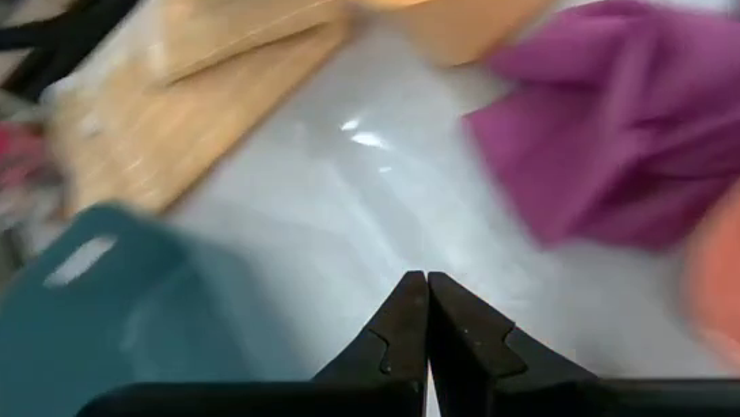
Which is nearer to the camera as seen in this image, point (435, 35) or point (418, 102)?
point (435, 35)

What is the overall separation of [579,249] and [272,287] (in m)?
0.262

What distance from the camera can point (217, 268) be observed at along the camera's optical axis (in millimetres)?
352

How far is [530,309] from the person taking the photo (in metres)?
0.316

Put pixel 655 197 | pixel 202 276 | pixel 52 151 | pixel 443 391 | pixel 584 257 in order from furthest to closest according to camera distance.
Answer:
pixel 52 151 > pixel 202 276 > pixel 584 257 > pixel 655 197 > pixel 443 391

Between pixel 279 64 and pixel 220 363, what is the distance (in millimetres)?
287

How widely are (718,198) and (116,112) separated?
1.858 feet

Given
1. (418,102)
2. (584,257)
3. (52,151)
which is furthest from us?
(52,151)

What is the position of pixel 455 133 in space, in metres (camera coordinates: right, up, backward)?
(0.071, 0.062, -0.362)

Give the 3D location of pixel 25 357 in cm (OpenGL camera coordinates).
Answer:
(-28.3, -12.3, -36.7)

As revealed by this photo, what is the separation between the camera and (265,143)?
0.439 m

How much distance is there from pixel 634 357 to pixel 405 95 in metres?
0.268

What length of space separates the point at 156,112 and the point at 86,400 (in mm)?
287

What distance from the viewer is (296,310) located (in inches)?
15.39

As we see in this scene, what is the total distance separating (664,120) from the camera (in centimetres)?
25.5

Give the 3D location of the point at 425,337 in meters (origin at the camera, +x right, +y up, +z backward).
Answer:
(0.009, -0.021, -0.070)

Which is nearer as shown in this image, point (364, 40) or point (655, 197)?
point (655, 197)

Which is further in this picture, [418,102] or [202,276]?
[202,276]

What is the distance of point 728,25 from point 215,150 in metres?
0.416

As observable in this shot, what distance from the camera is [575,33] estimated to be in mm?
291

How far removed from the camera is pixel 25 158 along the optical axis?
502 millimetres

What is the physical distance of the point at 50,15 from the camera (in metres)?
0.584

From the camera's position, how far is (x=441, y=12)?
0.892ft
